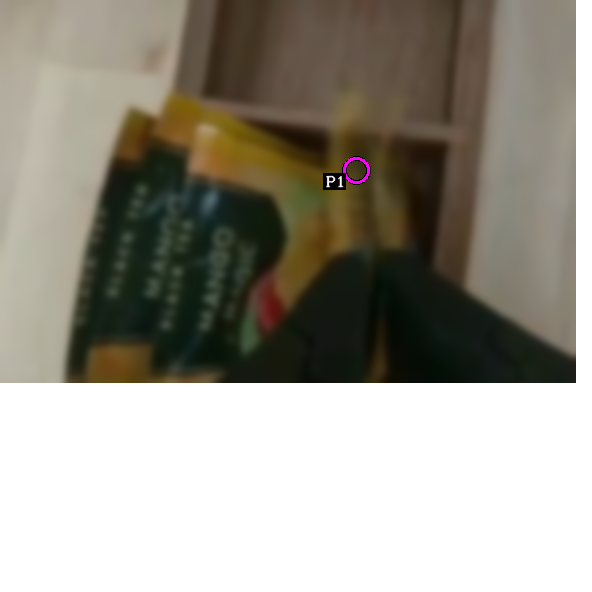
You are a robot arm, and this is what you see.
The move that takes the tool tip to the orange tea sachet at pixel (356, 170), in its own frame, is 0.0 cm left, 0.9 cm up and 2.8 cm forward.
